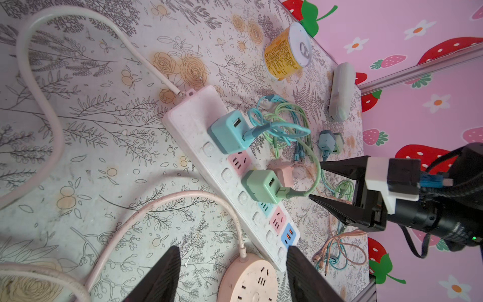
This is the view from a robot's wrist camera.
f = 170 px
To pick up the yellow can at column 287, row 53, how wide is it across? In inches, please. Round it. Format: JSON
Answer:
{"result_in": 3}
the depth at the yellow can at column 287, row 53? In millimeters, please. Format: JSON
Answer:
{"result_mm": 301}
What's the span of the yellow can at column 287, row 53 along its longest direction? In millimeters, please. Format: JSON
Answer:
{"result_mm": 101}
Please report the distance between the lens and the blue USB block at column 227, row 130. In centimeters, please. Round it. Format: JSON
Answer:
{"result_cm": 19}
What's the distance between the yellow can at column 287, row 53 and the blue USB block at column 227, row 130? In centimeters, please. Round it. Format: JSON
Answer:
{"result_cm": 21}
